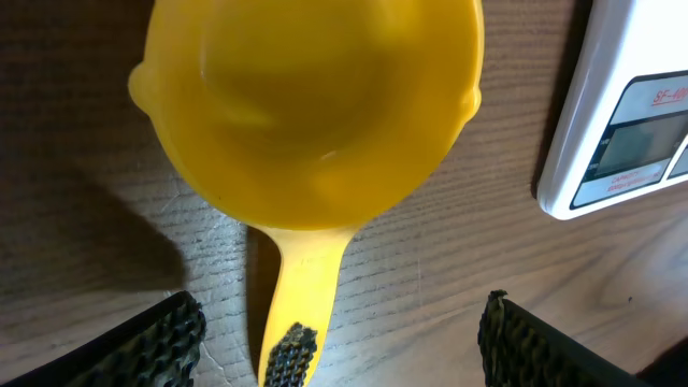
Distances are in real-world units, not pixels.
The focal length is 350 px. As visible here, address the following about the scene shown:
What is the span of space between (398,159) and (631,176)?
5.27 inches

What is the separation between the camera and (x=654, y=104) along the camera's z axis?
13.1cm

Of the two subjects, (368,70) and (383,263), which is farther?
(383,263)

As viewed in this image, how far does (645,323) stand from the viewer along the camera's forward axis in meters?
0.29

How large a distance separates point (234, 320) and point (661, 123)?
7.18 inches

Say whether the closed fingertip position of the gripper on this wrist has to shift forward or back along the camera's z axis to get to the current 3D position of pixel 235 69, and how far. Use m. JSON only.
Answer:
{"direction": "back", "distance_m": 0.018}

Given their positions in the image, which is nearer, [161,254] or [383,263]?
[161,254]

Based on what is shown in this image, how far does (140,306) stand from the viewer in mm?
99

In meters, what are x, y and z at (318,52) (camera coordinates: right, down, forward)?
(-0.007, -0.034, 0.084)

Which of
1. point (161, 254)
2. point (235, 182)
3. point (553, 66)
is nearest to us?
point (235, 182)

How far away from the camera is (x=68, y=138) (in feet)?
0.25

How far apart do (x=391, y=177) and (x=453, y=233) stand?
7.1 cm

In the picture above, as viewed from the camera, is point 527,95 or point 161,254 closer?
point 161,254

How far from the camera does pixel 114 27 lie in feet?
0.24

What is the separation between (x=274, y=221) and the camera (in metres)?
0.07

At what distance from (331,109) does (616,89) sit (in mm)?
100

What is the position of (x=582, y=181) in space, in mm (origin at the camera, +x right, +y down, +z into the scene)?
(93, -5, 137)

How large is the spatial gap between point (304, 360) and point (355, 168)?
0.07m

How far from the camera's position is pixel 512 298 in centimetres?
18.5

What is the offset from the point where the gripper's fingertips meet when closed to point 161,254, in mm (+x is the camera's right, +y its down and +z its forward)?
(-50, -17, 0)

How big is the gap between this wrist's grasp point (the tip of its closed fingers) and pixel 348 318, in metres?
0.05

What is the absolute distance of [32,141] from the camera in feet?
0.24

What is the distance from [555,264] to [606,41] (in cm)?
12.1

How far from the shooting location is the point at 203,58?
7.3cm

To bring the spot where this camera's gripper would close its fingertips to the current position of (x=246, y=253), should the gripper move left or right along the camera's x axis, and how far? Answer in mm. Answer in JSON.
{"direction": "left", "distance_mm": 30}

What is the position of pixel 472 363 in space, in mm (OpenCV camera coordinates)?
(71, 96, 196)

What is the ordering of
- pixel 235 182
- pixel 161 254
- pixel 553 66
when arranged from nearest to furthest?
1. pixel 235 182
2. pixel 161 254
3. pixel 553 66
